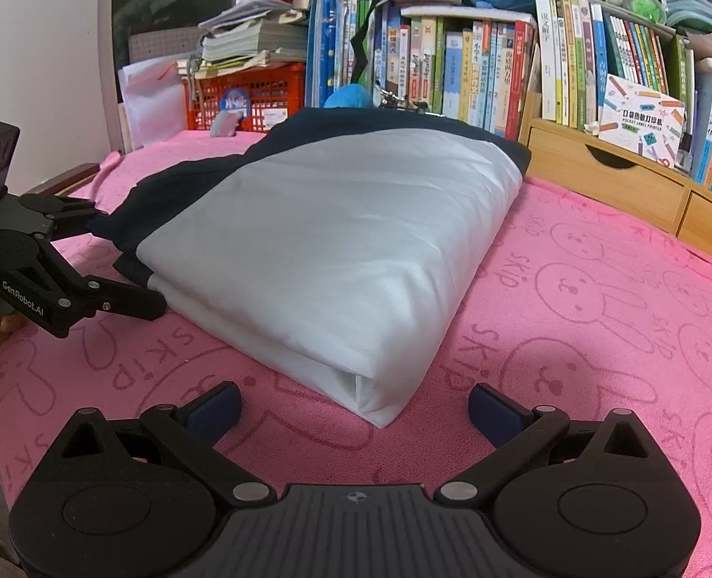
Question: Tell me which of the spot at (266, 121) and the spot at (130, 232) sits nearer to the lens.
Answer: Measured from the camera, the closer of the spot at (266, 121) and the spot at (130, 232) is the spot at (130, 232).

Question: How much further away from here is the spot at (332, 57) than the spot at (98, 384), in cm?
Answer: Relative to the spot at (98, 384), the spot at (332, 57) is further back by 34.8 centimeters.

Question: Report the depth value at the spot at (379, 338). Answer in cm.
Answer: From the lens, the spot at (379, 338) is about 12.9 centimeters away.

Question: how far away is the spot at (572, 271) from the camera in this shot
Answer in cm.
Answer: The spot at (572, 271) sits 24.6 centimeters from the camera.

